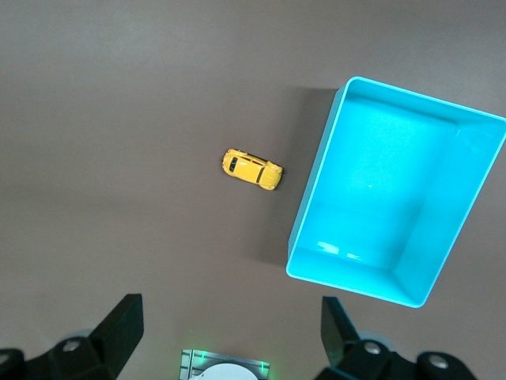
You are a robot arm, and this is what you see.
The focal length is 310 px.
| remaining fingertip advance to the yellow beetle car @ column 241, row 165 | 14.7 in |
